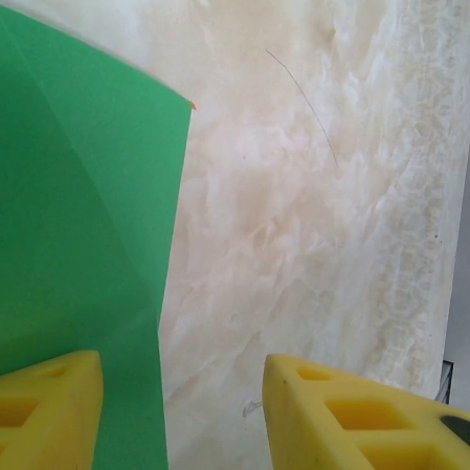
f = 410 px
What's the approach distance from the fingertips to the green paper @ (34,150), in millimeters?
8 millimeters from the fingertips.
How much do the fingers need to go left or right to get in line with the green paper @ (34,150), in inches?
Roughly 1.1 inches left for the green paper @ (34,150).
